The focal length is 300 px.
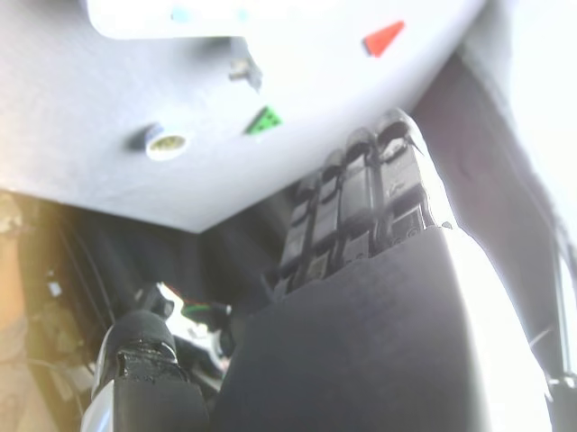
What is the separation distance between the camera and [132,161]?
0.332 m

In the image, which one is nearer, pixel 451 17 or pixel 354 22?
pixel 354 22

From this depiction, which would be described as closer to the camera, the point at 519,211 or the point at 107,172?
the point at 107,172

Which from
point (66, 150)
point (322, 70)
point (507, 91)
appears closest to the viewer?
point (66, 150)

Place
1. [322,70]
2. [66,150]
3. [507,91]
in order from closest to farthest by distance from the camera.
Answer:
[66,150]
[322,70]
[507,91]

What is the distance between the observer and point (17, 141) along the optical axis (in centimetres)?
22.5

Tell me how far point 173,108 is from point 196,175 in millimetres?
168

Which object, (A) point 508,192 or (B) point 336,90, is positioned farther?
(A) point 508,192

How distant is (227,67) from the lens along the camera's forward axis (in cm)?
27.6

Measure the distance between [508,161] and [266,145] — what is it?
1.610ft

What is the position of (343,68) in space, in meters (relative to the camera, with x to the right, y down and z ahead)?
(0.046, -0.212, 0.389)

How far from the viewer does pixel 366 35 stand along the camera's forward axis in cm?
34.6

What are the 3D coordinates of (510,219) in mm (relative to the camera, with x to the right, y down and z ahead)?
(420, -23, 616)

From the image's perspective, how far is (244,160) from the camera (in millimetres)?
491

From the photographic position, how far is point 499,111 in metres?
0.578

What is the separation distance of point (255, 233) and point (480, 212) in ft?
1.770

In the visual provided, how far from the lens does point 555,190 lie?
57.2 cm

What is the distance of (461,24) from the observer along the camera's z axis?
0.451 m

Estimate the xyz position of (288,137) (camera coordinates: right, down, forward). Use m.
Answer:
(-0.034, -0.155, 0.494)

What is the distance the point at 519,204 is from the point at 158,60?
670 millimetres

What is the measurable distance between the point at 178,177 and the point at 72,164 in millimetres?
148

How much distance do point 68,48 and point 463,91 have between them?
0.657m

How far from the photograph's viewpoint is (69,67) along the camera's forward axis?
19.4 cm
